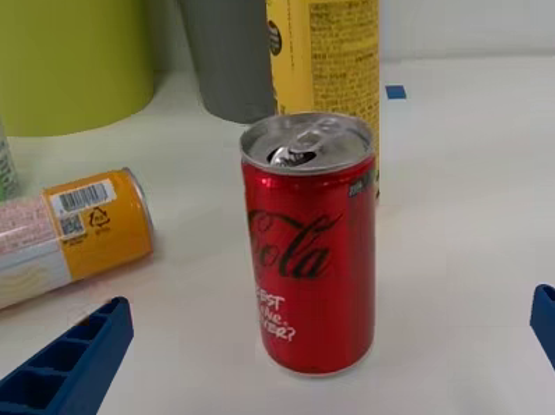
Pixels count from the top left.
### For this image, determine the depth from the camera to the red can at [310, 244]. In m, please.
Roughly 0.201m.

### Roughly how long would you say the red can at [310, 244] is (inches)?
around 4.3in

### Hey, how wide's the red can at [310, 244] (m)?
Roughly 0.049m.

